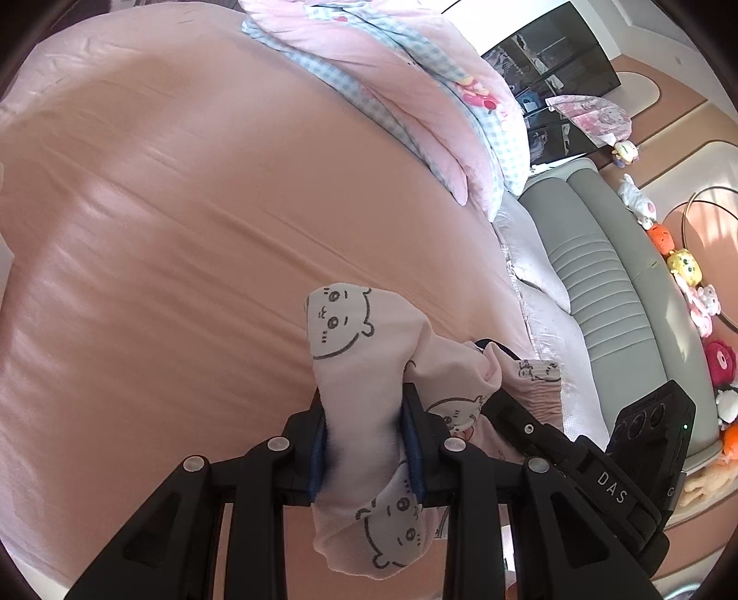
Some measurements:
Please estimate how far point x=479, y=210 lies from point x=312, y=82. In cm, please. Leave out the unit. 58.4
Please estimate how far point x=569, y=329 lies from point x=332, y=553. In cm, please. Leave out the unit. 87.9
Please estimate how far point x=539, y=293 lies from point x=259, y=428. In cm, please. Leave out the unit. 79.8
Hey, which is nearer the camera, point x=332, y=553 or point x=539, y=293? point x=332, y=553
what is distance of point x=259, y=428 to the camera
In cm, please. Leave out the unit. 16.3
Check which of point x=225, y=478 and point x=479, y=210 is farther from the camera. point x=479, y=210
Farther one, point x=569, y=329 or point x=312, y=82? point x=569, y=329
